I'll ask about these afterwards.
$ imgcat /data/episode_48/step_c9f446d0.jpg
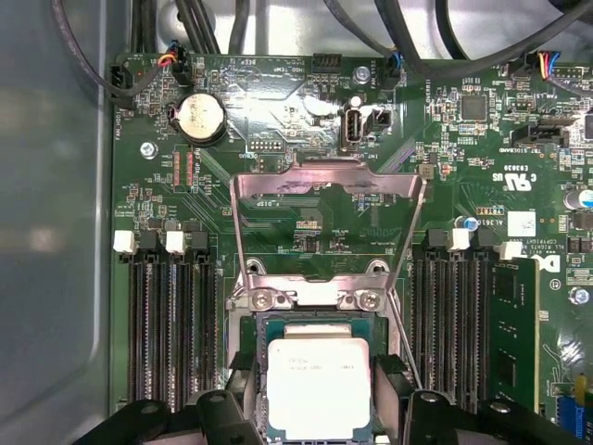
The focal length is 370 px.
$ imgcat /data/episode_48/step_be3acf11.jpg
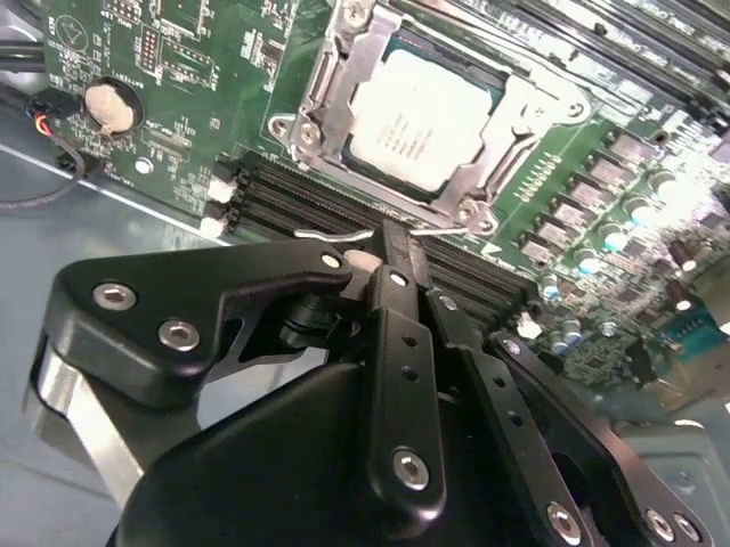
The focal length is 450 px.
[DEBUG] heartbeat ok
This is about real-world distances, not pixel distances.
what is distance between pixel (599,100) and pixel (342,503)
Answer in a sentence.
The distance is about 15.5 cm.
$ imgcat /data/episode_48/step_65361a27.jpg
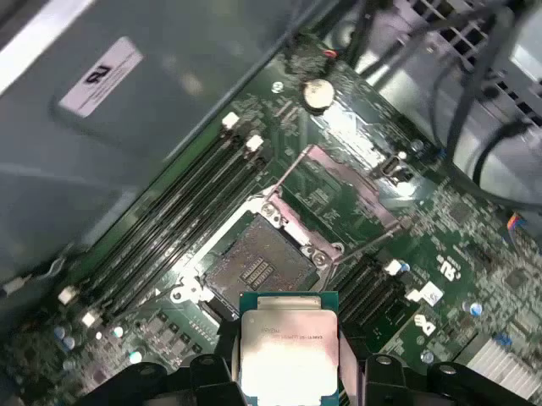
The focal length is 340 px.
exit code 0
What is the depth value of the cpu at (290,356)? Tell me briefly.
About 14.5 cm from the camera.
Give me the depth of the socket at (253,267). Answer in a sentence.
It's about 22.1 cm away.
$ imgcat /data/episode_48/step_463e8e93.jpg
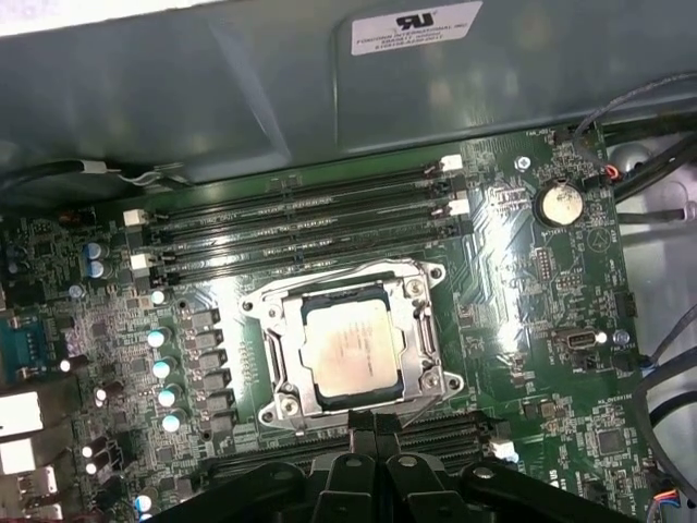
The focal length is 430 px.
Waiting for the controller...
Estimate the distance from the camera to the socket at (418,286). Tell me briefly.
Around 21.2 cm.
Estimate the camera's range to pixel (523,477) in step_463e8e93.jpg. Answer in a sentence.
It's roughly 10.5 cm from the lens.
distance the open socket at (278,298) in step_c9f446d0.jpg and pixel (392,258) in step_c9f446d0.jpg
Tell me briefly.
Roughly 5.5 cm in a straight line.
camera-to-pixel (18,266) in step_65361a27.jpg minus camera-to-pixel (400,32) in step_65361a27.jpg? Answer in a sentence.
My estimate is -7.3 cm.
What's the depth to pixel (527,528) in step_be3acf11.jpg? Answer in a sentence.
That's 6.4 cm.
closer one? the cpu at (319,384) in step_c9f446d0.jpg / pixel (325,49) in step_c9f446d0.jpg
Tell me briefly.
The cpu at (319,384) in step_c9f446d0.jpg, I think.
